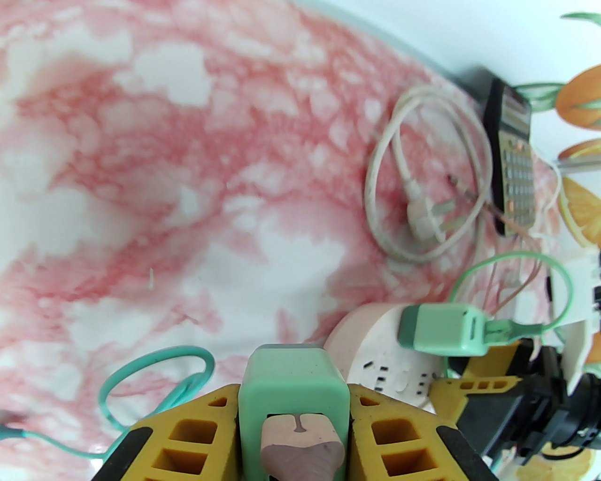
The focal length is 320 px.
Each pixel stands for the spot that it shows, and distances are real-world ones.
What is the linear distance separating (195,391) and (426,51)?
0.369 metres

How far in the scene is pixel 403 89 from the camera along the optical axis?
22.8cm

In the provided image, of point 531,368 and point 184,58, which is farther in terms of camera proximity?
point 531,368

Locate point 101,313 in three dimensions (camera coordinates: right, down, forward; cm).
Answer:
(-8.8, 3.3, 12.4)

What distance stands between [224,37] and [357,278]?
0.170 metres

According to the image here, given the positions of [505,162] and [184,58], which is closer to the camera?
[184,58]

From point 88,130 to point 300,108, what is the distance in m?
0.121

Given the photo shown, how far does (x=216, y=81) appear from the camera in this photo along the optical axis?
153 mm

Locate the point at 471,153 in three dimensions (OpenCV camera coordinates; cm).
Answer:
(18.5, -9.1, 27.8)

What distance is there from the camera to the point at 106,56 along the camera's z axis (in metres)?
0.122

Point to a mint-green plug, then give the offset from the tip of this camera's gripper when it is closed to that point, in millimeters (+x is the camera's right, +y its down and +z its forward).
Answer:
[286, 371], offset (4, -15, -21)

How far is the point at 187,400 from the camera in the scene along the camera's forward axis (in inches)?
5.58

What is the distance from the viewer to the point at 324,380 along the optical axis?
2.56 inches

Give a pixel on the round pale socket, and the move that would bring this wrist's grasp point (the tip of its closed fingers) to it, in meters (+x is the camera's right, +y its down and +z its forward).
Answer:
[375,350], offset (0.052, 0.014, 0.073)

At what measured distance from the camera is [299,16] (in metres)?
0.180

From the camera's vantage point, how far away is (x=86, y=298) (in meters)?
0.121

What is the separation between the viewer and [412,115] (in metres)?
0.231

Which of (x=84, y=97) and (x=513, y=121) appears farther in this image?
(x=513, y=121)

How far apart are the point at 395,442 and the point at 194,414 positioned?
0.054 meters
